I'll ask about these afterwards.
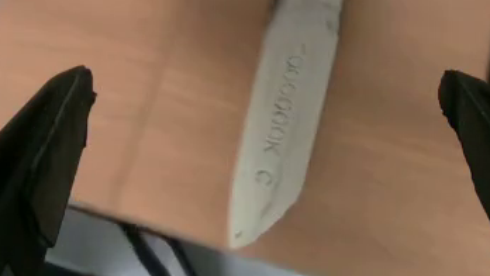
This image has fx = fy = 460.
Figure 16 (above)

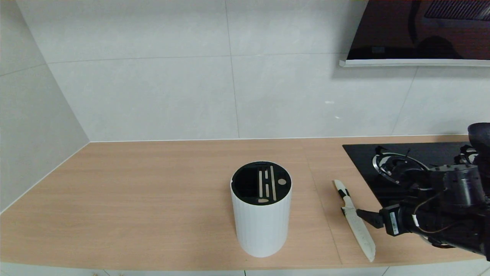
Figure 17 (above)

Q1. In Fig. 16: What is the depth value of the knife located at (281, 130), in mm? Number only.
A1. 285

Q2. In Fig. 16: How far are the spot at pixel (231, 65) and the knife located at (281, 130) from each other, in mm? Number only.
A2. 58

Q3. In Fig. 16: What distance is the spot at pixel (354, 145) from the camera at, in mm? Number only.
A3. 298

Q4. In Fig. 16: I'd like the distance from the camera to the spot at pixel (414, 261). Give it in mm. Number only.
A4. 291

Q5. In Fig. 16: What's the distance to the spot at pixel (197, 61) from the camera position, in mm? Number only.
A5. 305

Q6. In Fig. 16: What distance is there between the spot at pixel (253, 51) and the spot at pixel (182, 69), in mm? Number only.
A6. 50

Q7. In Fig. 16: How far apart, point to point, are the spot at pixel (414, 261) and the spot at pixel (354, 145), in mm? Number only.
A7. 79

